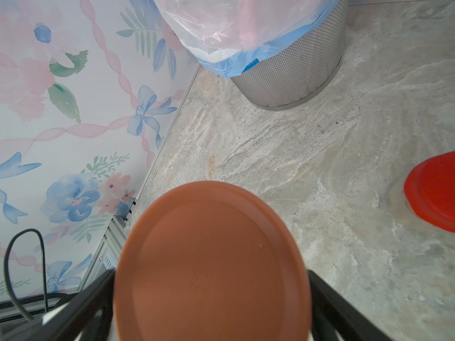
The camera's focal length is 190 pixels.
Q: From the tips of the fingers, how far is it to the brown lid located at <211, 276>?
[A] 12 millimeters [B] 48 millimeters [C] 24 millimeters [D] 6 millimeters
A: C
